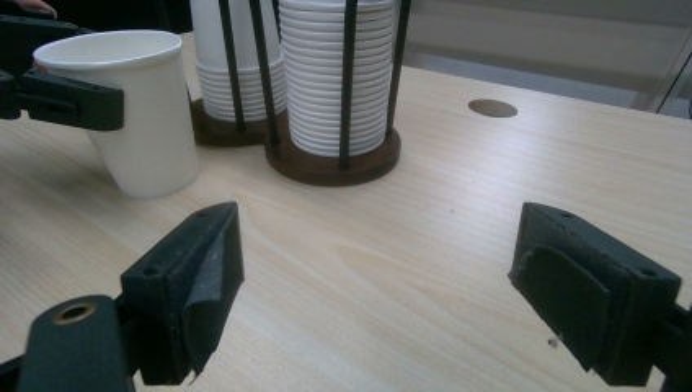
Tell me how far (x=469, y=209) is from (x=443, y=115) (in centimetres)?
14.3

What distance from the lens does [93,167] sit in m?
0.268

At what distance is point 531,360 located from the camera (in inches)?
5.85

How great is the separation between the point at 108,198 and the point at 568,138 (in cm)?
35.9

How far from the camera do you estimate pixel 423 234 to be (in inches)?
8.18

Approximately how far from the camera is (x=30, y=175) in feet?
0.848

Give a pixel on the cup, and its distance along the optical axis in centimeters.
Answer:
[139,115], 20.5 centimeters

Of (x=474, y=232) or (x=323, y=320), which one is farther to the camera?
(x=474, y=232)

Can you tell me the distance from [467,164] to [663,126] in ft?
0.689

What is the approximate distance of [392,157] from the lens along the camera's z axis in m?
0.255

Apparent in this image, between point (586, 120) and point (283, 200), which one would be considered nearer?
point (283, 200)

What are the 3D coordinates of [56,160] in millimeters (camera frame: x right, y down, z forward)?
(-226, -27, 275)

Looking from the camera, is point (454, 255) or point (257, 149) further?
point (257, 149)

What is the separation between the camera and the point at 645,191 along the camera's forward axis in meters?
0.246

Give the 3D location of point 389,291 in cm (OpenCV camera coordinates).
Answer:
(2.2, 4.7, 17.5)

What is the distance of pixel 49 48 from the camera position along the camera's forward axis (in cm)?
20.8

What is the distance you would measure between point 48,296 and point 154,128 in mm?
104

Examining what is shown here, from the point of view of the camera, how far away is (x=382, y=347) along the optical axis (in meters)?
0.152
